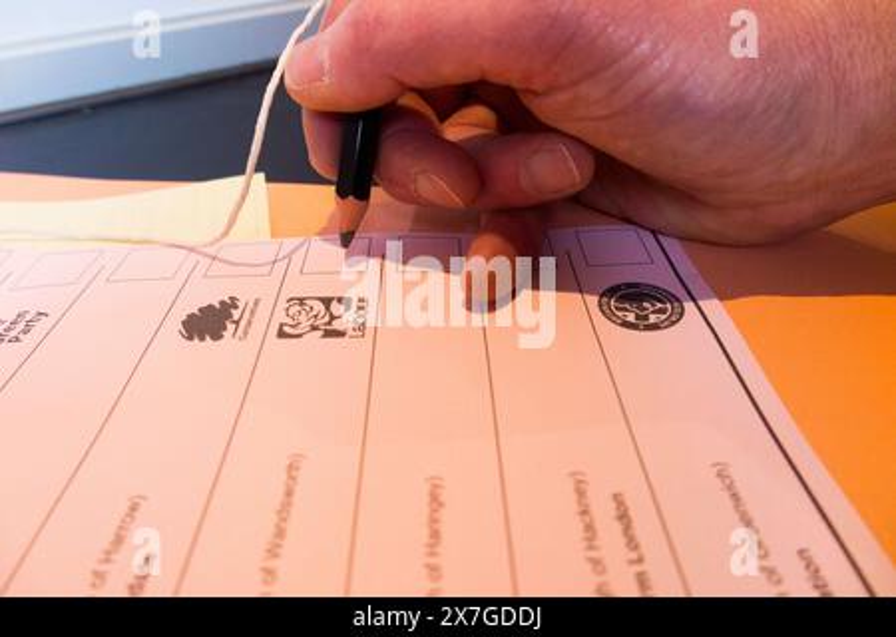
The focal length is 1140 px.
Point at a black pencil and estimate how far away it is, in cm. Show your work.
Pixel: (355, 172)
Edges: (345, 247), (365, 112)
Span in pixels = √((365 - 345)² + (247 - 112)²) = 136 px
Actual span ≈ 3.2 cm
Distance = focal length × actual span / span in pixels = 1140 × 3.2 / 136 = 26.8 cm
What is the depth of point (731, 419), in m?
0.207
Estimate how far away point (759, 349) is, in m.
0.226
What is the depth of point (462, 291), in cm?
24.7
